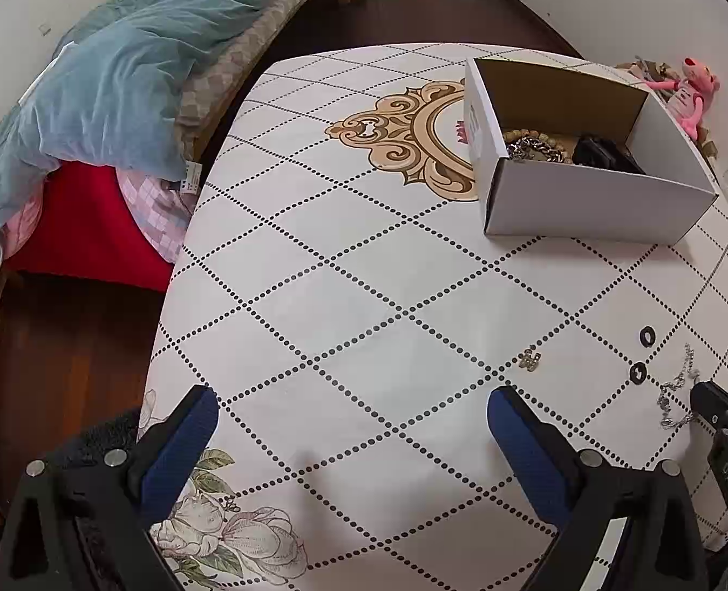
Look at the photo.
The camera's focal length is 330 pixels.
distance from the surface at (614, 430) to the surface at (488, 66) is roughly 26 cm
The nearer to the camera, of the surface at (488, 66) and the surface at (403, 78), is the surface at (488, 66).
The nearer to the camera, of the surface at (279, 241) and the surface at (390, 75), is the surface at (279, 241).
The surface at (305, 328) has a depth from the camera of 20 cm.
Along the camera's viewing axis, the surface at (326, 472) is 16 cm out.
